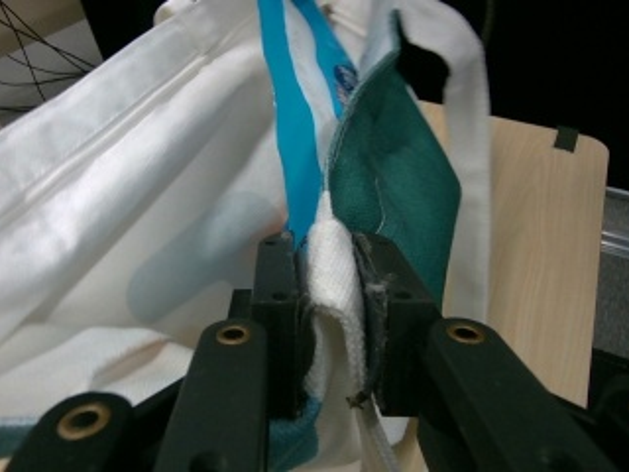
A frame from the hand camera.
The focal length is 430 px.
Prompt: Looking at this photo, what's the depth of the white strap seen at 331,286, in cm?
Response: 8.2 centimetres

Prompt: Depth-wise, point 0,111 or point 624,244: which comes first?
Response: point 624,244

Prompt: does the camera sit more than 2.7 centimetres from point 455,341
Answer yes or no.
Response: yes

